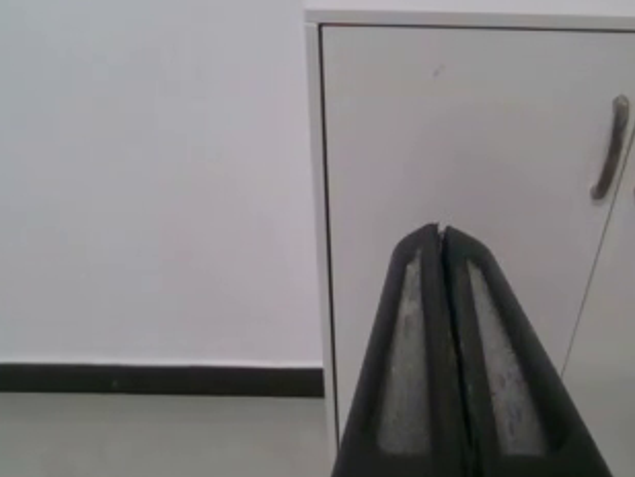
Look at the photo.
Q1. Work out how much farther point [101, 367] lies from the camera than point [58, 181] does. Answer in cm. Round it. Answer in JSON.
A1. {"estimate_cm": 21}

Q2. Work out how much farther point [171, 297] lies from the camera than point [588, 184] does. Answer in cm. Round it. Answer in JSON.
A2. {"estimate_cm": 49}

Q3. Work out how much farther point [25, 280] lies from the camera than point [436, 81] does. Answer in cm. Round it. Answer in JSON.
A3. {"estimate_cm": 54}

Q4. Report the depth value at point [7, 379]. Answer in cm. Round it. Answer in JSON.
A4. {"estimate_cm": 115}

